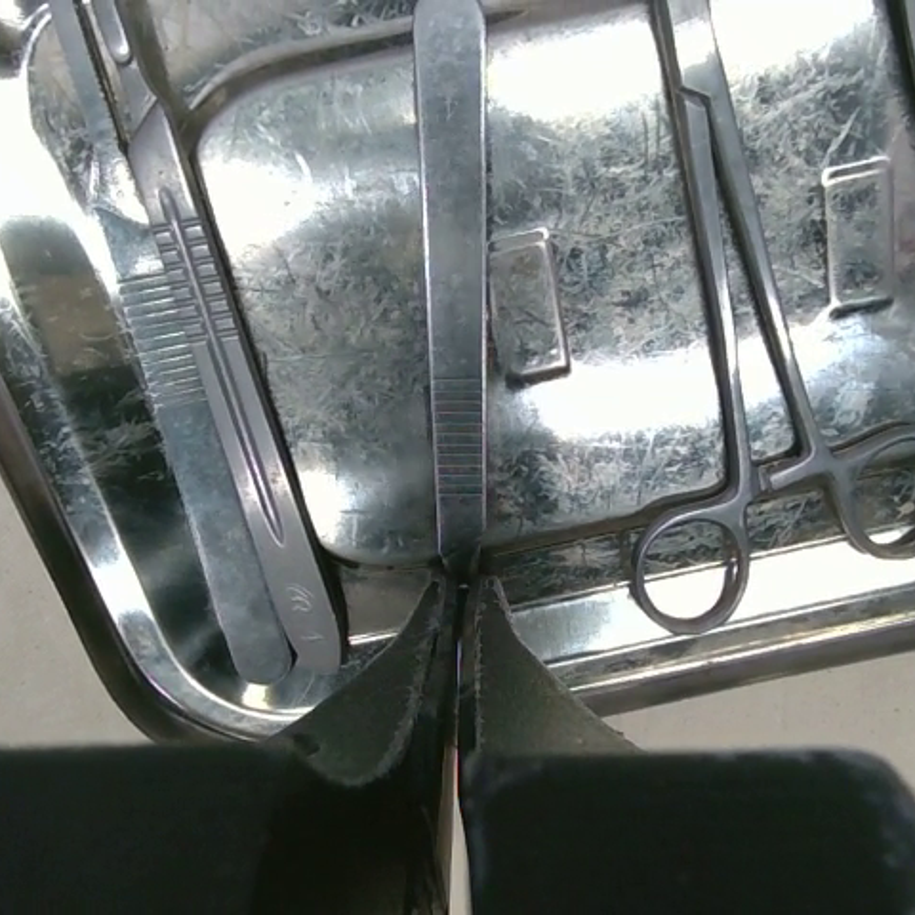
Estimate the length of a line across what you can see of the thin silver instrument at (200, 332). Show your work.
Physical size ~ 1.8 cm
Opposite edges: (140, 352), (241, 320)
Size in pixels = sqrt((241 - 140)**2 + (352 - 320)**2) = 106 px
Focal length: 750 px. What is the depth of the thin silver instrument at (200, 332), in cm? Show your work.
Depth = focal length * physical size / size in pixels = 750 * 1.8 / 106 = 12.7 cm
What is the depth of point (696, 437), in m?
0.139
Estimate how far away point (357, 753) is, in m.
0.069
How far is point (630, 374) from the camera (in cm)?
13.4
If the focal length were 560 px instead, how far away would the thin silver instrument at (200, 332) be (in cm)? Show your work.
Depth = focal length * physical size / size in pixels = 560 * 1.8 / 106 = 9.5 cm
